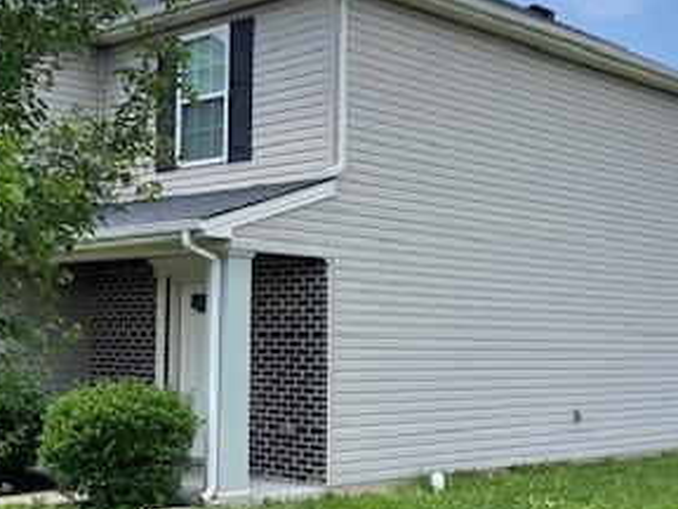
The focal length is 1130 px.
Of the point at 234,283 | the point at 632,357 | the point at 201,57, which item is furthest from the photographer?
the point at 632,357

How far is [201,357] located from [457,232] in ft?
10.1

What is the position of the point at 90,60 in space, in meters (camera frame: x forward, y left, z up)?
(13.68, 3.05, 2.39)

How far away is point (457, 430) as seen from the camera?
12147 millimetres

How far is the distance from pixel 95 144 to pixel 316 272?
17.9 ft

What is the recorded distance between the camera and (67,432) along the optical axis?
9.36m

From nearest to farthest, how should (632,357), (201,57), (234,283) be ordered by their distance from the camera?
(234,283)
(201,57)
(632,357)

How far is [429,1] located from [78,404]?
17.8ft

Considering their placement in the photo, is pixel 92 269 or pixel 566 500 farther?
pixel 92 269

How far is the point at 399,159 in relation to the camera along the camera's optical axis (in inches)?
455

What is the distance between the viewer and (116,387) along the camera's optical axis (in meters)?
9.66

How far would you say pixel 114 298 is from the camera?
12.8 metres

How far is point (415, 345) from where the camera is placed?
1163 cm

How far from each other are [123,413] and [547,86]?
6.83 meters

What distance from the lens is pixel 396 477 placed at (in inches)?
445

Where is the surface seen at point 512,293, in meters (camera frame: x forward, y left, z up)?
(12.96, -1.95, -0.44)

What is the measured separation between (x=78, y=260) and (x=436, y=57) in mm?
4568

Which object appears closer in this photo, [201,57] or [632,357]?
[201,57]

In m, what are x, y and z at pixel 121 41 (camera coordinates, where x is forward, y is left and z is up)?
(13.11, 2.56, 2.50)

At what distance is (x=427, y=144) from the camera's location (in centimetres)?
1188

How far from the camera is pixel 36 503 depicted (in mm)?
9690

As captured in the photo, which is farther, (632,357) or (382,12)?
(632,357)

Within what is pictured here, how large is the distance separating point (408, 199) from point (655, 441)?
19.0 ft
